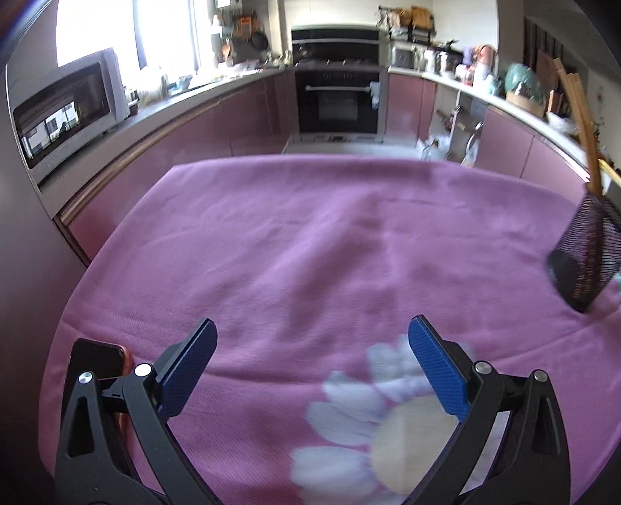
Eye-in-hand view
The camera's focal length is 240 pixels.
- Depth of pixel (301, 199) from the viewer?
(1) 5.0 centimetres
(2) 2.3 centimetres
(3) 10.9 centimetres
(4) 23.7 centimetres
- (4)
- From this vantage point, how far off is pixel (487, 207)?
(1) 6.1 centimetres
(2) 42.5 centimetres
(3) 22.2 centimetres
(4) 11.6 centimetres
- (3)
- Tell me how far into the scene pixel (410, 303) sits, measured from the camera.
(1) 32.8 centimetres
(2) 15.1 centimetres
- (2)
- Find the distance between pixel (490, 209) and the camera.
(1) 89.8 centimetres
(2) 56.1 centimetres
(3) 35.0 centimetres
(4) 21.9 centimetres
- (4)
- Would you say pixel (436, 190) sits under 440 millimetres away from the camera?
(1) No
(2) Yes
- (2)
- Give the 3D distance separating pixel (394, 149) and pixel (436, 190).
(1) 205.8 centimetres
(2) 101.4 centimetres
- (1)
